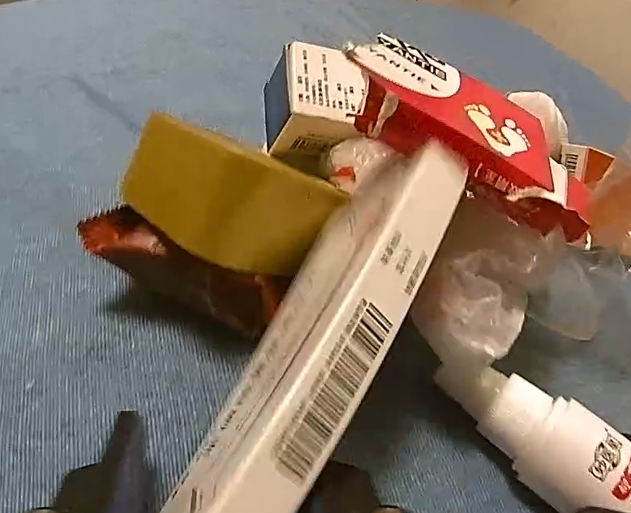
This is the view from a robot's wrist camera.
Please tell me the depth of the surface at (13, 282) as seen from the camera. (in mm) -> about 160 mm
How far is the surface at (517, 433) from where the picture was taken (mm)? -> about 131 mm
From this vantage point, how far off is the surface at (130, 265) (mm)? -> about 143 mm
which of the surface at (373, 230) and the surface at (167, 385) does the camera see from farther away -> the surface at (167, 385)
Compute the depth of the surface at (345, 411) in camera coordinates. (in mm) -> about 86 mm
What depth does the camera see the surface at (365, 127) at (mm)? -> about 134 mm
